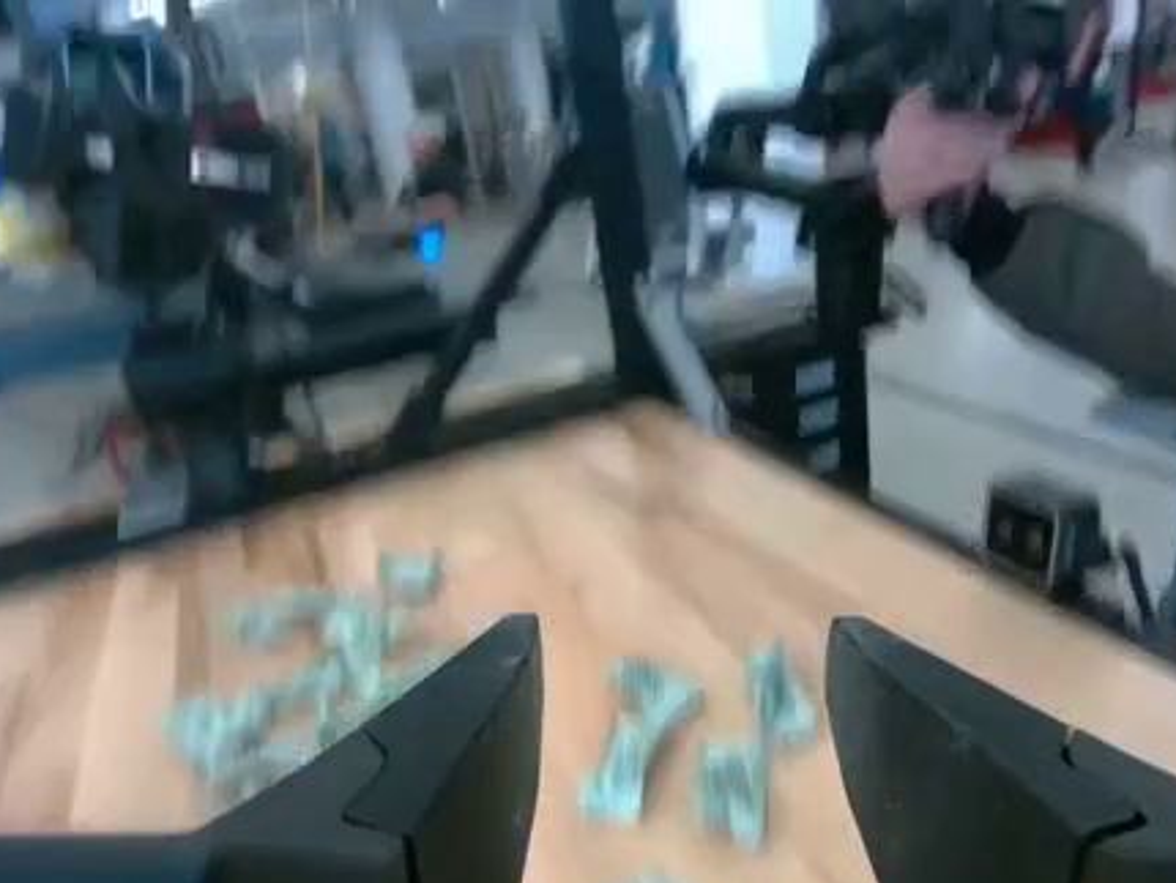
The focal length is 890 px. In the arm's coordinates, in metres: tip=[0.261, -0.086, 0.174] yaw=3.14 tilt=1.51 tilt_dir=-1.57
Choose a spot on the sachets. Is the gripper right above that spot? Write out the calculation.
Sachets: pixel (663, 703)
Where the gripper would land: below the picture
Offset right in the picture ≈ -0.011 m
Offset up in the picture ≈ 0.221 m
Picture right, in the arm's axes = (cos(yaw), sin(yaw)) = (cos(3.14), sin(3.14)) = (-1.000, 0.002)
Picture up, in the arm's axes = (-sin(yaw), cos(yaw)) = (-0.002, -1.000)
Move = offset right × picture right + offset up × picture up = -0.011 × (-1.000, 0.002) + 0.221 × (-0.002, -1.000) = (0.011, -0.221) m
Target = tip + move = (0.261, -0.086) + (0.011, -0.221) = (0.272, -0.307) m
Length of the move = √(0.011² + (-0.221)²) = 0.221 m
Lined up (within 0.02 m)? 0.221 ≥ 0.02, so no
